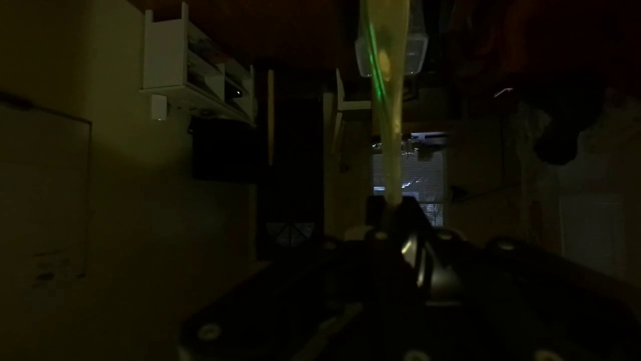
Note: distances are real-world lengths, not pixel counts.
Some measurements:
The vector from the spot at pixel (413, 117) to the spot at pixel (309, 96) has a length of 1.16 metres.
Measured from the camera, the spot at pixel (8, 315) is 1.63 metres away.
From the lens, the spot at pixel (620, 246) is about 2.12 metres away.
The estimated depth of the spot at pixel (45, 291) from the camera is 1.81 metres.
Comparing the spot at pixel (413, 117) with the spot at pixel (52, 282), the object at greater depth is the spot at pixel (413, 117).
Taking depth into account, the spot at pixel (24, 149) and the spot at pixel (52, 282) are 0.67 metres apart.
